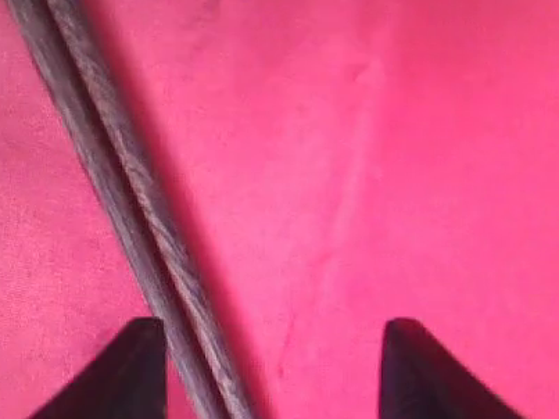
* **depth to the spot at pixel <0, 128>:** 14.8 centimetres
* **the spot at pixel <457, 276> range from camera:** 17.1 centimetres
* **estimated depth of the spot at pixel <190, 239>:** 15.9 centimetres
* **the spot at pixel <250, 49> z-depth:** 15.6 centimetres
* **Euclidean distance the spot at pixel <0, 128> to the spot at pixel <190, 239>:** 4.8 centimetres
